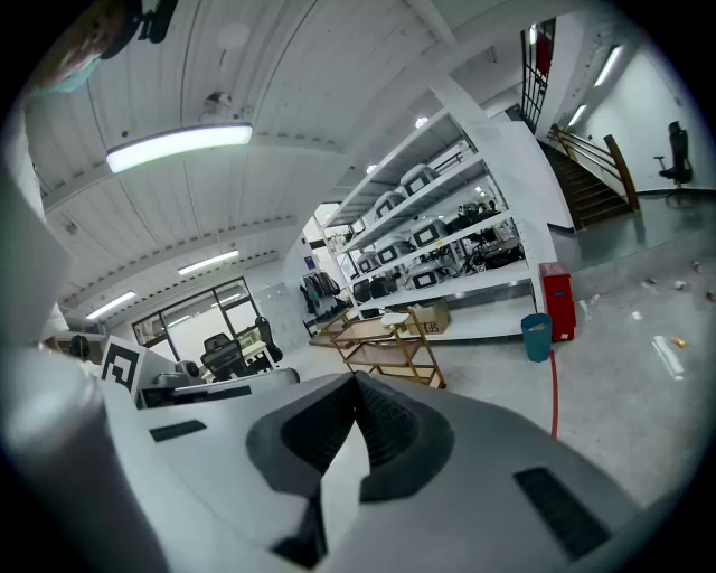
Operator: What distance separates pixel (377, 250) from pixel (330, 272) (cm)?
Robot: It's about 442.7 centimetres.
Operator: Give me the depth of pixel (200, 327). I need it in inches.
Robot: The depth is 135.5 inches.
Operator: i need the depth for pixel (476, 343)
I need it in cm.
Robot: Close to 138.6 centimetres.
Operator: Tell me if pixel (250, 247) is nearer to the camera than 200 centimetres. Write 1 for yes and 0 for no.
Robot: 0
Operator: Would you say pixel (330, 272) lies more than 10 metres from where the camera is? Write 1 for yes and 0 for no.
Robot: 0
